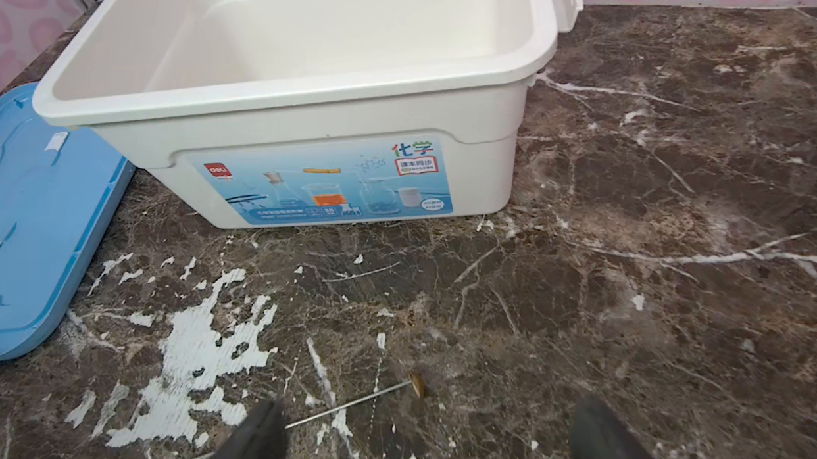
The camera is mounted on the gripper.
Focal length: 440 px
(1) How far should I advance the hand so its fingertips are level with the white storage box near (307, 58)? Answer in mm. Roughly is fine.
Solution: 419
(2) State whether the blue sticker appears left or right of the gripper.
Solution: left
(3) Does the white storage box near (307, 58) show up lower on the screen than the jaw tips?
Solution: no
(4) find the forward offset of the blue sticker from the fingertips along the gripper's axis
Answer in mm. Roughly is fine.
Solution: 227
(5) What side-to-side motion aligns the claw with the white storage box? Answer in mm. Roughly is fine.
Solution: left by 121
